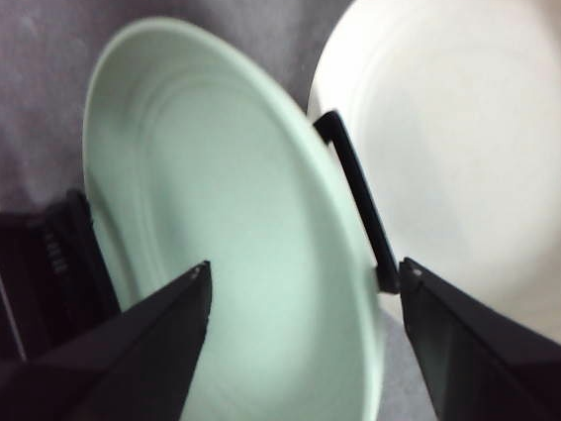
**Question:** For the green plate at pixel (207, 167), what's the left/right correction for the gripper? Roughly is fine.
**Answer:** left by 0.04 metres

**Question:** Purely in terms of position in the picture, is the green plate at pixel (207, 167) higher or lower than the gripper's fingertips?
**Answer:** higher

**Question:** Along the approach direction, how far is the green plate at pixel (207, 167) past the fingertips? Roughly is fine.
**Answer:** 0.07 metres

